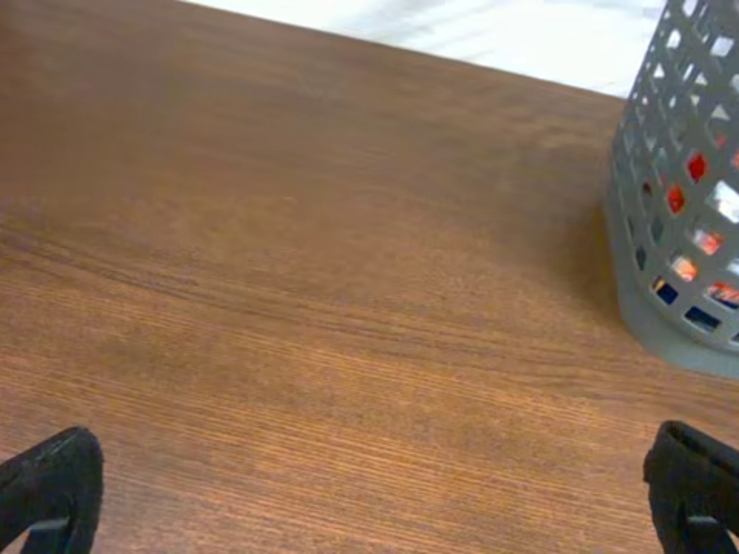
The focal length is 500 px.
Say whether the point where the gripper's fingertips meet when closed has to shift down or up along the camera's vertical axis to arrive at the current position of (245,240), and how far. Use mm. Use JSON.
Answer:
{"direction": "up", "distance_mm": 59}

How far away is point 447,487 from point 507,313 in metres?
0.13

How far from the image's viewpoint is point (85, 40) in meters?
0.51

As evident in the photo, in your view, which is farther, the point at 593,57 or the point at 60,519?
the point at 593,57

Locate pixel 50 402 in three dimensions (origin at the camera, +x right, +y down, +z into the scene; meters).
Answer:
(-0.159, 0.063, 0.256)

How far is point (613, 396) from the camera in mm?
293

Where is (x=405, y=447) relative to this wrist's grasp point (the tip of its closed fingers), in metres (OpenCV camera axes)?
(0.015, 0.055, 0.165)

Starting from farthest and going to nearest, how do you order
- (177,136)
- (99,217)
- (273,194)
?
1. (177,136)
2. (273,194)
3. (99,217)

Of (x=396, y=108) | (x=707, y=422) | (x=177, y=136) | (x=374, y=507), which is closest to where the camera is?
(x=374, y=507)

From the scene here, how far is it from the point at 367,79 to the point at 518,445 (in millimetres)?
400

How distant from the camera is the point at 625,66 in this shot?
54.6cm

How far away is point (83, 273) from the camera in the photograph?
31.3 centimetres

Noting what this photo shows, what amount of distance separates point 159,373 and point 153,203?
141 millimetres

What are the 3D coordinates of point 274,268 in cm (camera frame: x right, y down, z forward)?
(-6.2, -0.6, 33.2)

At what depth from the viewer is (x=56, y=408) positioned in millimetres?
255

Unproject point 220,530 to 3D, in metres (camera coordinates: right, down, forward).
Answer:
(-0.066, 0.113, 0.225)

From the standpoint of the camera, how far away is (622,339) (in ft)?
1.06

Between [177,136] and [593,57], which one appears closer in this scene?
[177,136]

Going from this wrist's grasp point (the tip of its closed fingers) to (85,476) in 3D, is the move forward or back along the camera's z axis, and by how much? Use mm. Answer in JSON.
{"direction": "back", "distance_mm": 18}

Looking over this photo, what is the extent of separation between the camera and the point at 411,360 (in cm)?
29.5

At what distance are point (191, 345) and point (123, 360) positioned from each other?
35 millimetres

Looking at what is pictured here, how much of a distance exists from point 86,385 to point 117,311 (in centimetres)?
4.8

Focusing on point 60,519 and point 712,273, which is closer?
point 60,519

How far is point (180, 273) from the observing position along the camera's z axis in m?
0.32

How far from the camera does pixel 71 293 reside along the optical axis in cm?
30.2

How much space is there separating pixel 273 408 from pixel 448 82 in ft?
1.37

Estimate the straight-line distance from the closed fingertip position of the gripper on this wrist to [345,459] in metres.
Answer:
0.17
